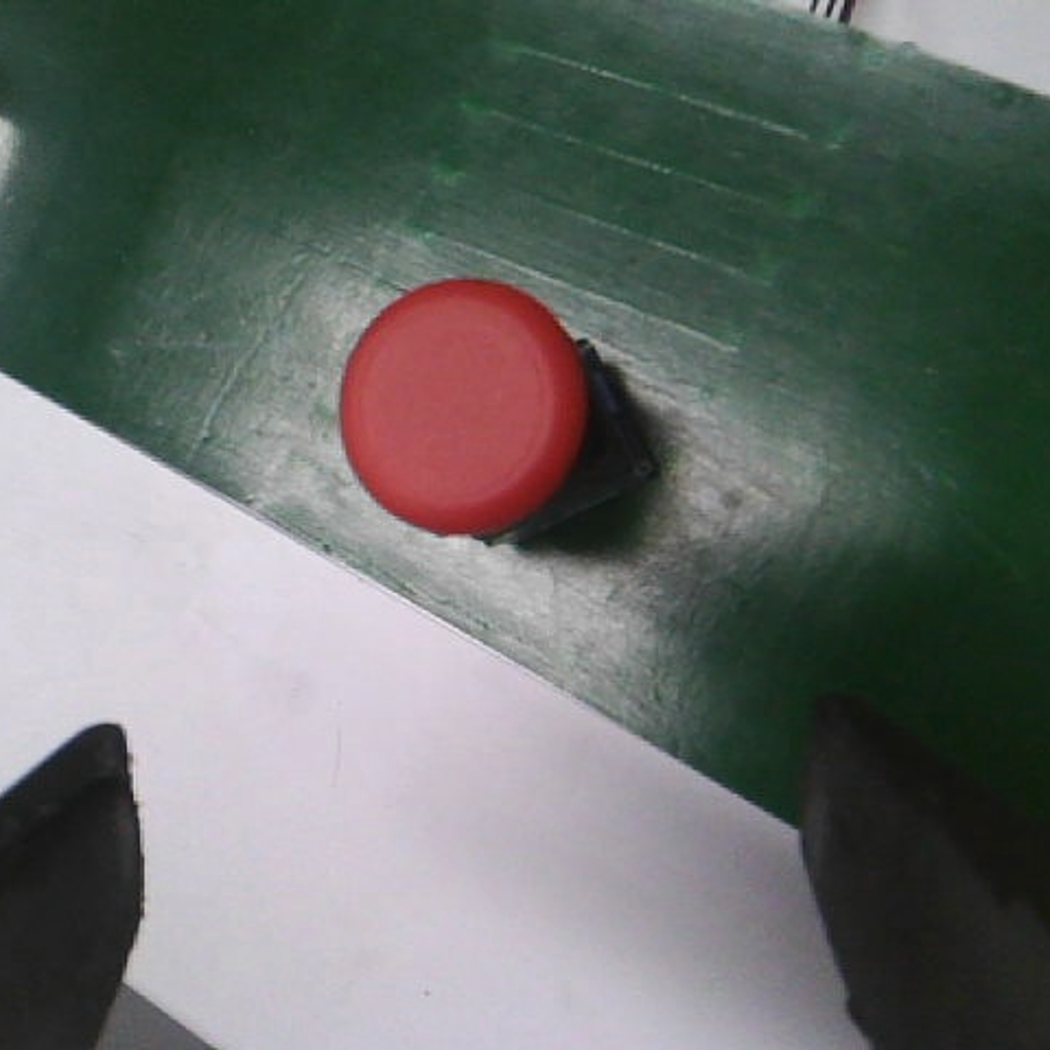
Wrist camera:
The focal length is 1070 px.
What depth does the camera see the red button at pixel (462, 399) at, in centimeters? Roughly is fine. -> 15cm
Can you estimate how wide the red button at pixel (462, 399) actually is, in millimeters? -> 36mm
